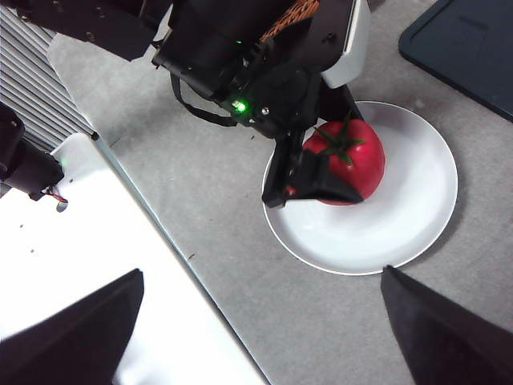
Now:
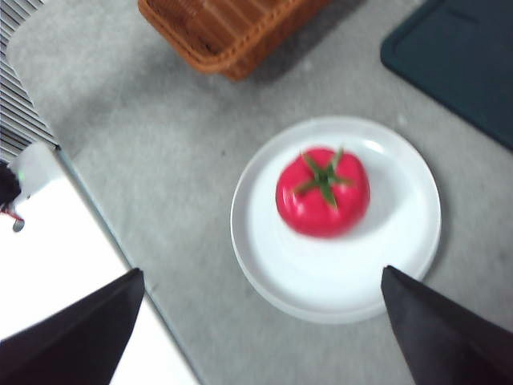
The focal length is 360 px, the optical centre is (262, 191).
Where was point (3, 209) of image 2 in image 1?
[47, 191]
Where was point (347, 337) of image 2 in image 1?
[372, 293]
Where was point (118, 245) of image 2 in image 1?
[155, 221]
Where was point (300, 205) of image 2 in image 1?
hidden
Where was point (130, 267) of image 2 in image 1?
[167, 241]
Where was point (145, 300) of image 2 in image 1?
[182, 267]
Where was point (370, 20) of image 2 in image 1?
[388, 17]
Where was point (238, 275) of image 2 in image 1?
[269, 243]
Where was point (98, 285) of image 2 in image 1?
[138, 256]
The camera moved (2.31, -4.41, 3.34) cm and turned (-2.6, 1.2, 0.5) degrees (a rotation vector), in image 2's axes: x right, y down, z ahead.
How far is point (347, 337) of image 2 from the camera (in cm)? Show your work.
In image 1: (372, 293)
Lens distortion: small
With the camera's turn undone = (372, 293) rotated by (2.6, -1.2, -0.5) degrees = (363, 274)
Parallax in y = 274 - 337 = -63 px
Pixels from centre = 274 - 191 = 83 px
Depth = (focal length * move down - pixels from centre * move ahead) / parallax = (360 * (-4.41) - 83 * 3.34) / (-63) = (-1587.6 - 277.22) / (-63) = -1864.82 / (-63) = 29.6 cm
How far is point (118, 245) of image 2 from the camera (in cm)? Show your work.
In image 1: (155, 221)
Lens distortion: small
With the camera's turn undone = (155, 221) rotated by (2.6, -1.2, -0.5) degrees = (147, 206)
Parallax in y = 206 - 245 = -39 px
Pixels from centre = 206 - 191 = 15 px
Depth = (focal length * move down - pixels from centre * move ahead) / parallax = (360 * (-4.41) - 15 * 3.34) / (-39) = (-1587.6 - 50.1) / (-39) = -1637.7 / (-39) = 42.0 cm
